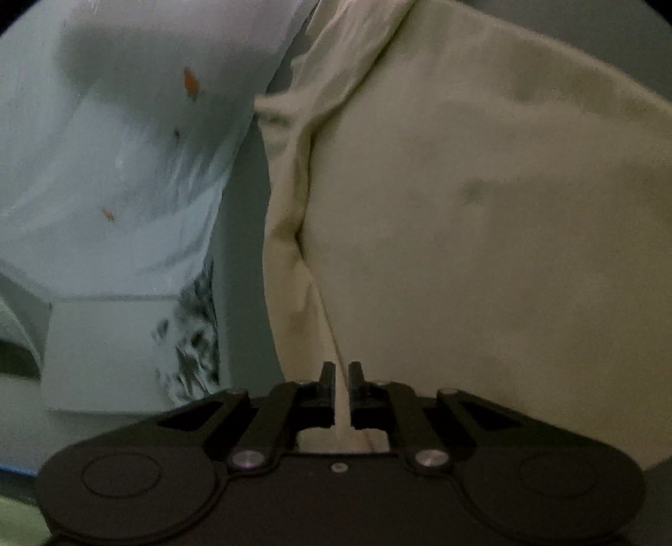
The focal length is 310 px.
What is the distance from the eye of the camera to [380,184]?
0.622ft

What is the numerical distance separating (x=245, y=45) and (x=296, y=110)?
10.64 inches

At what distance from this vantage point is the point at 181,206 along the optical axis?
757mm

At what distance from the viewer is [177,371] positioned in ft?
2.092

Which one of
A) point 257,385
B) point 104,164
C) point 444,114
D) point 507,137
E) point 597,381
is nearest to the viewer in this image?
point 597,381

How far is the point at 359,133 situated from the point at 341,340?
0.505ft

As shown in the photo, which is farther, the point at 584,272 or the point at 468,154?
the point at 468,154

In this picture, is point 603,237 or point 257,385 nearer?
point 603,237

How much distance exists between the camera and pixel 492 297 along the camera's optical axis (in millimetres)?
119

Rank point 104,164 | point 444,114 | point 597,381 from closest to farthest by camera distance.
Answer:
1. point 597,381
2. point 444,114
3. point 104,164

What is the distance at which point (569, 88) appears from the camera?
83 millimetres

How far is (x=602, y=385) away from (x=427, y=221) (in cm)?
11.3

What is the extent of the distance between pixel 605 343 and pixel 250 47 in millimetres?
617

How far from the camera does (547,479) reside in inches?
1.60

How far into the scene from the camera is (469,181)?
0.132 meters

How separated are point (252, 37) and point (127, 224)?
63.8 cm

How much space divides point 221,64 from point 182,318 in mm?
568

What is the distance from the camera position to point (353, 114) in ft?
0.741

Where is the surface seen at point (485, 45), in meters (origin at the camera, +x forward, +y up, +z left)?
(0.116, 0.129, -0.075)

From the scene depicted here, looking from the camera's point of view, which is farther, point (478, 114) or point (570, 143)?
point (478, 114)

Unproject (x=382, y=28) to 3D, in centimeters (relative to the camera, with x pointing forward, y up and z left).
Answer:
(18.0, 20.2, -2.9)

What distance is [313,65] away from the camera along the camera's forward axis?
0.293m

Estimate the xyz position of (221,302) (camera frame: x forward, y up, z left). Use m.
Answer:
(0.631, -0.037, 0.267)
